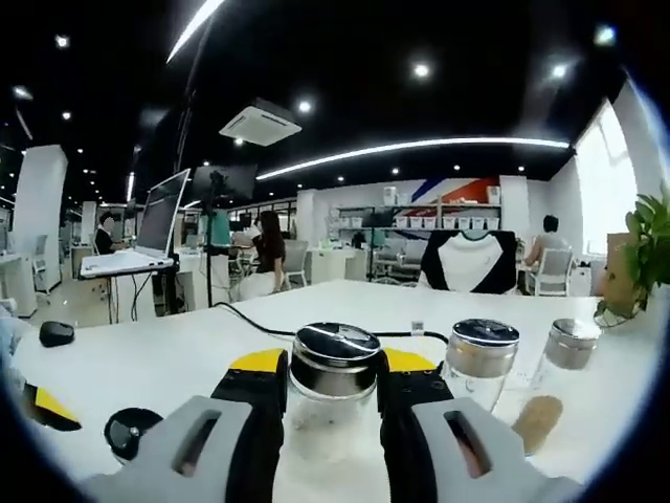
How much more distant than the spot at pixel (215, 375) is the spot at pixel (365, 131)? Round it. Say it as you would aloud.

three hundred twenty-one centimetres

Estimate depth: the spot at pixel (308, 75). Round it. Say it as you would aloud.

two hundred four centimetres

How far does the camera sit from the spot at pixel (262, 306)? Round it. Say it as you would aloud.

fifty-five centimetres

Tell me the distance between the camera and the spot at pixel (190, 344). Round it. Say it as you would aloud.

twenty-nine centimetres

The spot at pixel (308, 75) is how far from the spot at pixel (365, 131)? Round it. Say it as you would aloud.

one hundred sixty-four centimetres

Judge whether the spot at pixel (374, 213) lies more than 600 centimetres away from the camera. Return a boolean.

false

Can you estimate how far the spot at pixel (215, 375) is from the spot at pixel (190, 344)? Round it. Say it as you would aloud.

eleven centimetres

